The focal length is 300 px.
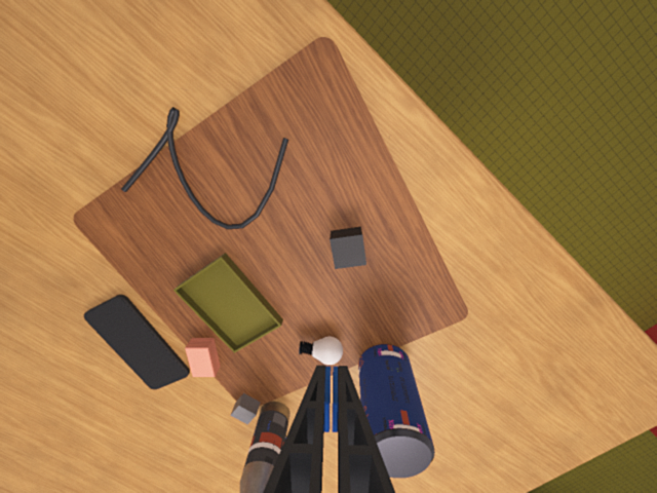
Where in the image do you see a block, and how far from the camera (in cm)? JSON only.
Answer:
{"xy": [347, 248], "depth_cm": 30.7}

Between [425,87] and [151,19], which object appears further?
[425,87]

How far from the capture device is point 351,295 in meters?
0.358

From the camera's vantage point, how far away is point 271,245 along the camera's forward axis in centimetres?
34.0

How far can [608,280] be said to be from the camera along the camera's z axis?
1211 mm

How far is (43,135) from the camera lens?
1.010 feet

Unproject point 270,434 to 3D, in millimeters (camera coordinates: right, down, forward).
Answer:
(-74, 240, 385)

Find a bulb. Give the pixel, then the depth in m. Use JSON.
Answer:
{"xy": [323, 349], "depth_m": 0.356}

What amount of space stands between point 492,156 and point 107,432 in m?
1.244

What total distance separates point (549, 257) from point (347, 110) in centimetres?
26.9

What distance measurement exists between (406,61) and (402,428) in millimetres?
1037

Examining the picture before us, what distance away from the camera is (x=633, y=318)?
1269 mm

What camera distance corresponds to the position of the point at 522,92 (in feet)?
3.216

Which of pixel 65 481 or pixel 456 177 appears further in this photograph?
pixel 65 481

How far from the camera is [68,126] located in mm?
304

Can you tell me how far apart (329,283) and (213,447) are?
34.7cm

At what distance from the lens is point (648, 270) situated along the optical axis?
118.7 centimetres

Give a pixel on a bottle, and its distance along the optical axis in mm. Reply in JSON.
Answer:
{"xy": [265, 447], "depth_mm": 370}

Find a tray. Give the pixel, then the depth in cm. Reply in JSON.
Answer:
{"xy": [229, 303], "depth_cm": 36.7}

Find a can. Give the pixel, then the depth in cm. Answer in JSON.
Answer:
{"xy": [395, 410], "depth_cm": 29.0}

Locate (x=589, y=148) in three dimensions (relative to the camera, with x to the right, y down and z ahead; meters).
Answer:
(0.891, -0.335, 1.032)

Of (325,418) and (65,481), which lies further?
(65,481)
